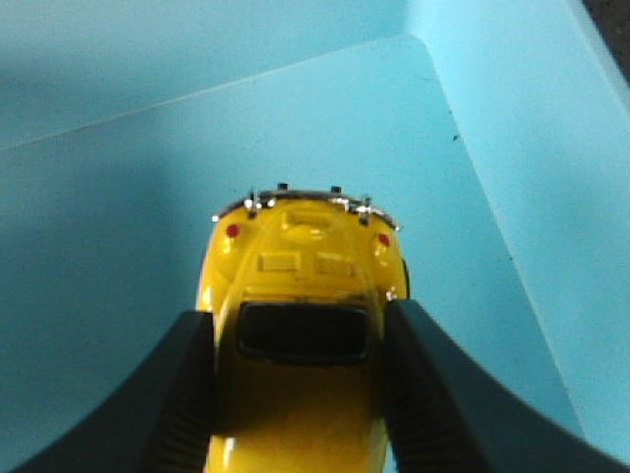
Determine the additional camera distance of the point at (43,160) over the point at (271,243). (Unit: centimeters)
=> 15.3 cm.
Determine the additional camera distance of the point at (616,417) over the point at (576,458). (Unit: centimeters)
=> 13.6 cm.
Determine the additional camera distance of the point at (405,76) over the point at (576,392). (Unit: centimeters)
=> 3.6 cm.
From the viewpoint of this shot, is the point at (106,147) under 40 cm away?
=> Yes.
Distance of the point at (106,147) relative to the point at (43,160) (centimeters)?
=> 2.9 cm.
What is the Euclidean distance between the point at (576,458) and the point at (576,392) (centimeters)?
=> 17.5 cm.
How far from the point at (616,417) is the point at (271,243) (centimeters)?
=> 14.6 cm.
